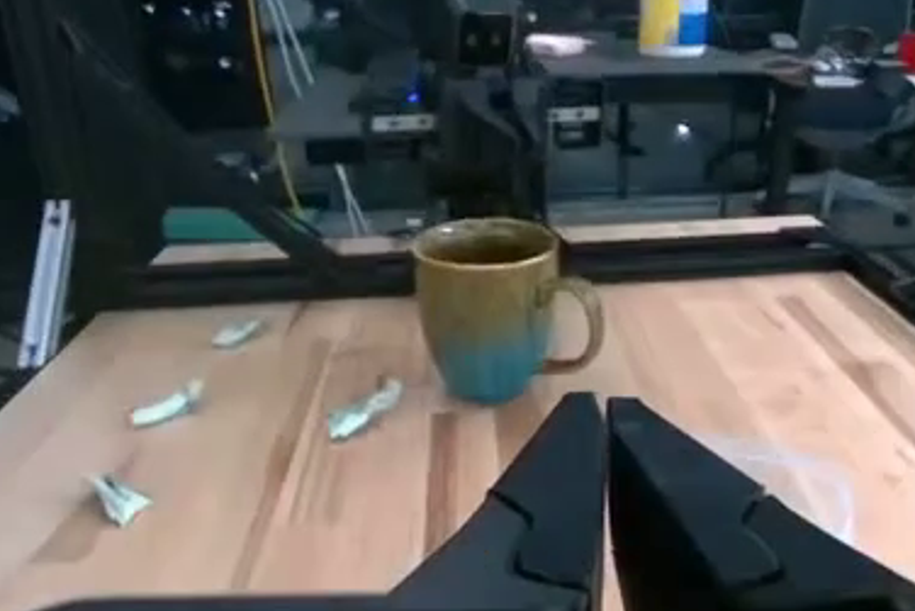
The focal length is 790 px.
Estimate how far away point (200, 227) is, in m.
0.83
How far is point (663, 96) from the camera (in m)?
1.31
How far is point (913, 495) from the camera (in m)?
0.46
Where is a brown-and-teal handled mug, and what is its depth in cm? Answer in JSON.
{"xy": [483, 361], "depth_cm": 53.9}
